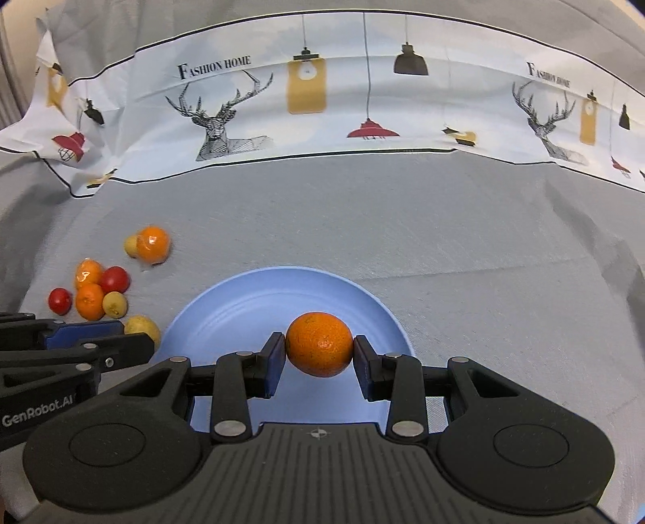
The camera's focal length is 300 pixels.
What is the true 3D distance from the spot at 158,135 to the orange near 319,345?
a. 23.4 centimetres
b. 51.2 centimetres
Answer: b. 51.2 centimetres
Can you tell how far the spot at 77,300 is from the camera?
a. 23.4 centimetres
b. 45.9 centimetres
c. 6.1 centimetres
d. 12.0 centimetres
Answer: a. 23.4 centimetres
please estimate depth for the orange near 319,345
a. 1.4 centimetres
b. 3.0 centimetres
c. 6.3 centimetres
d. 13.4 centimetres
Answer: d. 13.4 centimetres
If I'm looking through this camera, how far away is the spot at 386,71?
a. 39.5 centimetres
b. 79.5 centimetres
Answer: a. 39.5 centimetres
